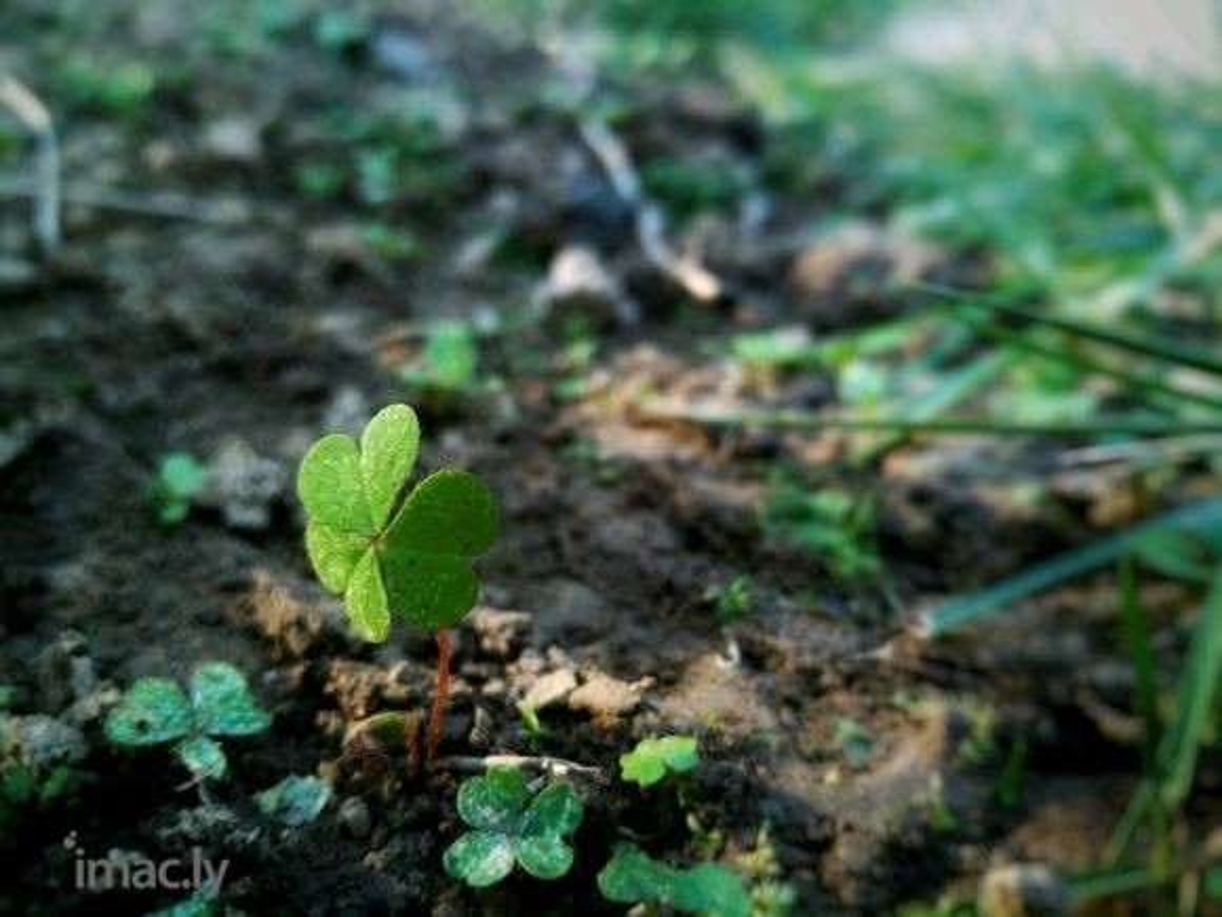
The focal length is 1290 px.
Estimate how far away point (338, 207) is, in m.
0.253
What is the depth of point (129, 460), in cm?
17.3
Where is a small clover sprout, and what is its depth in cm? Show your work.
Position in the image: (395, 536)
Opposite edges: (361, 439), (432, 759)
Span in the image = sqrt((432 - 361)^2 + (759 - 439)^2) = 328 px
Physical span ≈ 3.3 cm
Distance = focal length * physical span / span in the image = 1290 * 3.3 / 328 = 13.0 cm
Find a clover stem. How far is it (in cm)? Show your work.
Position in the image: (439, 696)
Opposite edges: (430, 768), (445, 629)
Span in the image = sqrt((445 - 430)^2 + (768 - 629)^2) = 140 px
Physical span ≈ 1.5 cm
Distance = focal length * physical span / span in the image = 1290 * 1.5 / 140 = 13.8 cm
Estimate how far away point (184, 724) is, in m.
0.135
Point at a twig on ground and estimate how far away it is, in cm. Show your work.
Position in the image: (647, 216)
Opposite edges: (584, 121), (704, 300)
Span in the image = sqrt((704 - 584)^2 + (300 - 121)^2) = 216 px
Physical span ≈ 4.4 cm
Distance = focal length * physical span / span in the image = 1290 * 4.4 / 216 = 26.3 cm
